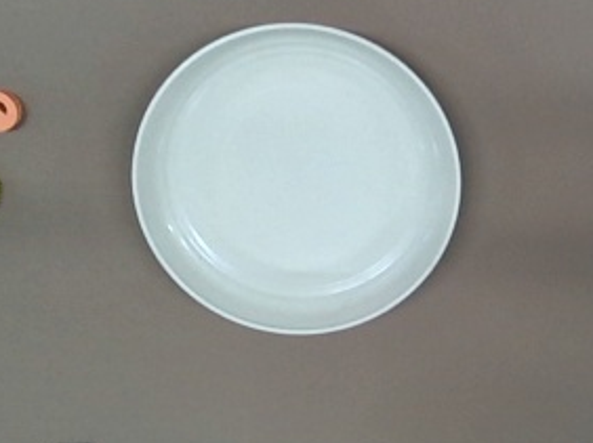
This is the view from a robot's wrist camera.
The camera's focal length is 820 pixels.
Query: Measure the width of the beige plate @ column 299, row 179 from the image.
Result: 0.201 meters
